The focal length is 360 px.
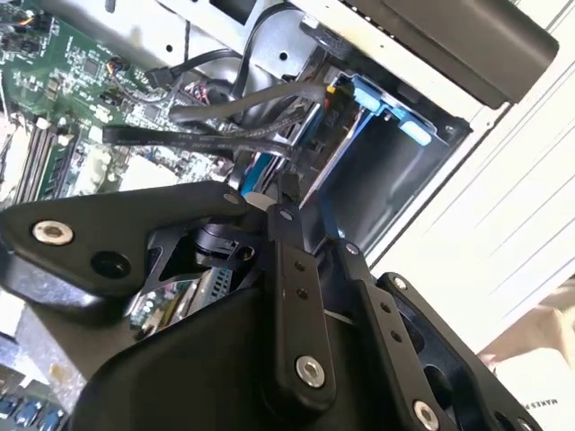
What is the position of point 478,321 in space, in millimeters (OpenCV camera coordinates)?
(236, 131, 433)

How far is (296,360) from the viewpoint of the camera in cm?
6.4

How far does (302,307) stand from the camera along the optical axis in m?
0.078

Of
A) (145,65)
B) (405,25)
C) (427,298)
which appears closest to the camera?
(405,25)

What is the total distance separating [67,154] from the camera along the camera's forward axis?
32.7cm

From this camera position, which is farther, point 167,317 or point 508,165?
point 167,317

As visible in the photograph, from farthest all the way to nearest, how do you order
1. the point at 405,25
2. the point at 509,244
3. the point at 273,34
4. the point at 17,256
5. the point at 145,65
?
the point at 509,244, the point at 145,65, the point at 273,34, the point at 405,25, the point at 17,256

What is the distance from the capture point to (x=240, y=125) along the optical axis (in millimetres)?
316

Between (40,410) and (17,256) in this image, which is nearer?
(17,256)

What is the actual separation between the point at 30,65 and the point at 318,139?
0.274 metres

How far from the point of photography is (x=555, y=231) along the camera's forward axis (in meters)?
0.373

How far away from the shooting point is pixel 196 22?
21.2cm

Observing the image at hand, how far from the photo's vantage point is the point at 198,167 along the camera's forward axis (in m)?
0.335

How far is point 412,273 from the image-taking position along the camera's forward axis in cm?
40.4

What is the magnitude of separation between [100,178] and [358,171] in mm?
245

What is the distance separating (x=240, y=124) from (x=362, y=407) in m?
0.280

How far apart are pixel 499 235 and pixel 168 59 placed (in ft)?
1.223

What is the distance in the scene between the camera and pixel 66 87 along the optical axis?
12.09 inches

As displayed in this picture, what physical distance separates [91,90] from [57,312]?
303mm

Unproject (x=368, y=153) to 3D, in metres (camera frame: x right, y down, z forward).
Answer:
(0.067, -0.049, 0.290)

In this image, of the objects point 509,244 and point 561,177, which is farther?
point 509,244

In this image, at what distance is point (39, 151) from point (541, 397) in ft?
2.327

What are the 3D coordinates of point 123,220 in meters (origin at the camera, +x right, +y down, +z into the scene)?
(-0.036, 0.001, 0.079)
